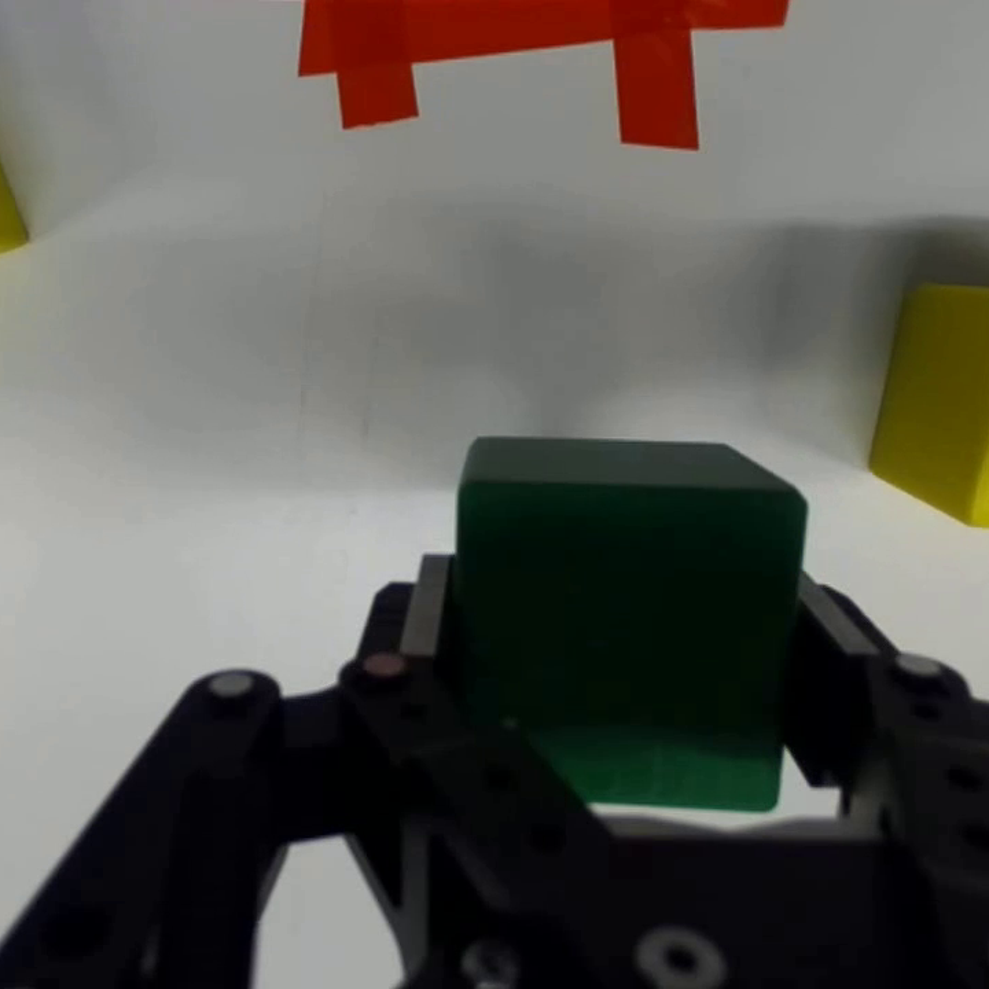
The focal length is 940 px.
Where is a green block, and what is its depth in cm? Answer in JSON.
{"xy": [631, 611], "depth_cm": 14.3}
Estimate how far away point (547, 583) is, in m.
0.144
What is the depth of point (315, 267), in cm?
24.1
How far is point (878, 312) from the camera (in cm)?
23.8
